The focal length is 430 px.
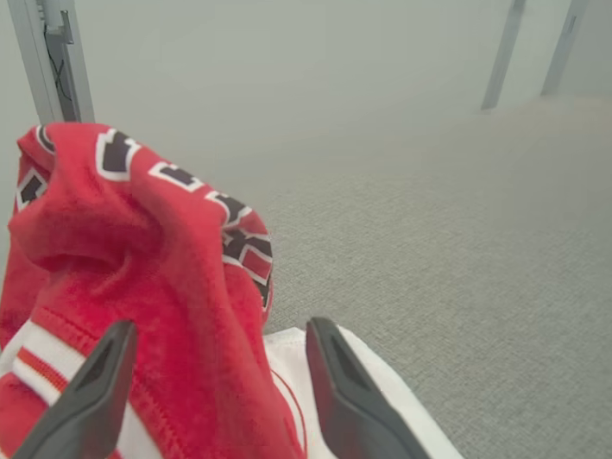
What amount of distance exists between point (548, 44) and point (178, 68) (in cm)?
99.4

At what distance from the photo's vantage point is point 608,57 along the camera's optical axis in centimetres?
104.9

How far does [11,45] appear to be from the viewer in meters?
0.451

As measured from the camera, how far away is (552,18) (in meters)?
1.182

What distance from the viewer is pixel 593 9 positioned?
1.046m

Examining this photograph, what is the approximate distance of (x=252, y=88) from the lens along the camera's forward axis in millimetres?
716

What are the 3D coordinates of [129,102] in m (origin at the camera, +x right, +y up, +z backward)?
(-0.241, 0.177, -0.579)

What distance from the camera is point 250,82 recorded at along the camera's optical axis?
0.709 metres

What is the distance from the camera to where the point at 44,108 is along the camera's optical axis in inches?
19.62

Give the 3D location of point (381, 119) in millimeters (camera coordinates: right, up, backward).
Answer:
(150, 222, -971)

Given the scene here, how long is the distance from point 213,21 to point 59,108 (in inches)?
9.74

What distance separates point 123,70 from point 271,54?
0.249 metres

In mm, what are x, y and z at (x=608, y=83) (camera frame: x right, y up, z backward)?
(619, 296, -1057)

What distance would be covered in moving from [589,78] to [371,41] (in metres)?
0.530

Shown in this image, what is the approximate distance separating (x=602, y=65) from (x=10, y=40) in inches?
44.07

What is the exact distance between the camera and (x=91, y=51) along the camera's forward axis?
519 mm

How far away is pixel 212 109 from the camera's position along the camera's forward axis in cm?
68.0
